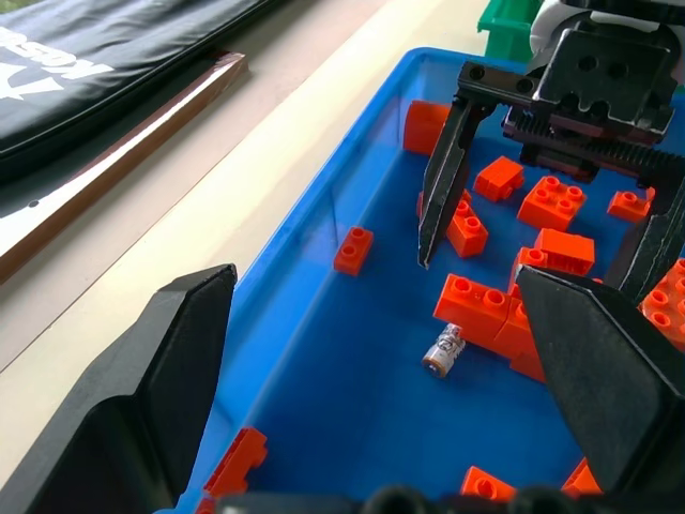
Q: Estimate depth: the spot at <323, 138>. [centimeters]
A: 34.4 cm
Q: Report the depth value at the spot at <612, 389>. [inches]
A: 2.7 in
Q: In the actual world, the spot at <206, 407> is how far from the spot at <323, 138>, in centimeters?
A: 29.3 cm
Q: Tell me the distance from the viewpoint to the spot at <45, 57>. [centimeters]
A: 34.3 cm
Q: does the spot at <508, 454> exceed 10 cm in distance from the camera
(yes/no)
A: yes
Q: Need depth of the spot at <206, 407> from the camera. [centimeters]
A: 8.1 cm
